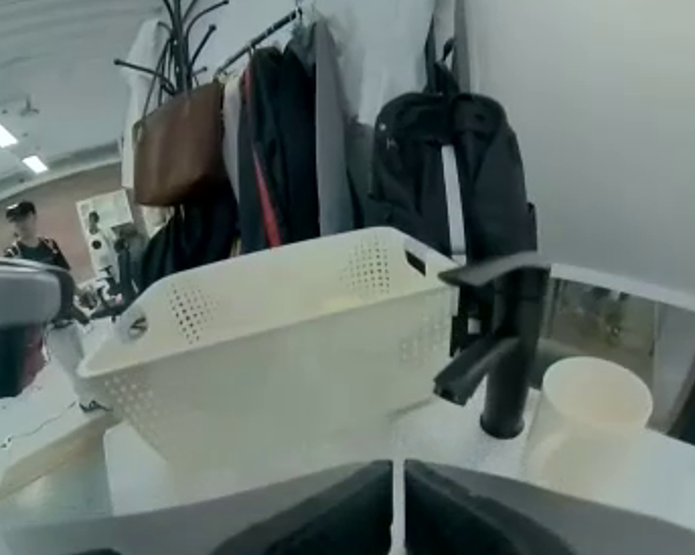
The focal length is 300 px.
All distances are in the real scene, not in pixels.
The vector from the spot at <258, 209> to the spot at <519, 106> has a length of 83.9 cm.
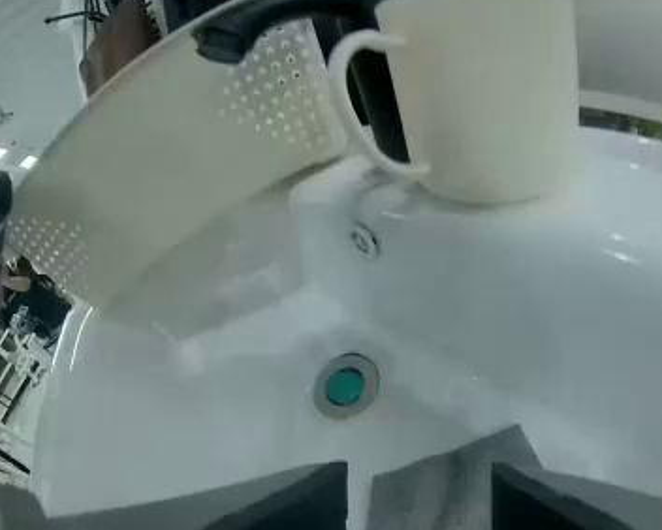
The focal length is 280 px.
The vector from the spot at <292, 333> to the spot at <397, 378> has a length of 13.1 cm.
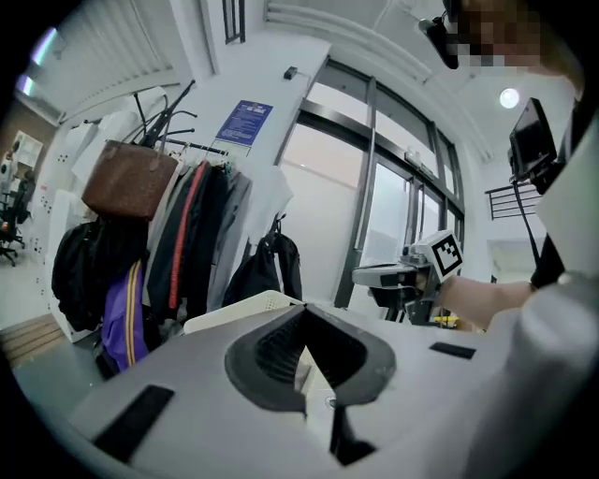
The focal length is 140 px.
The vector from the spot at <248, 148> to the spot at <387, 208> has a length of 150.1 cm.
